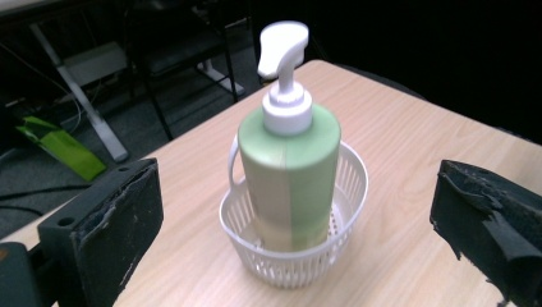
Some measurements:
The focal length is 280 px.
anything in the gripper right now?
No, it's empty
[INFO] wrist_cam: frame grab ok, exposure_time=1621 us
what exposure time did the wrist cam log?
The logged exposure time was 1621 us.
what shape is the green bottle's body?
It's roughly a cylinder with a rounded shoulder.
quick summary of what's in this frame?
A green pump bottle stands in a white plastic basket on a light wood table, with two dark gripper fingers at the sides.
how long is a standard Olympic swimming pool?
50 metres
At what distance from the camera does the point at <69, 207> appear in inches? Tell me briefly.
About 2.4 inches from the camera.
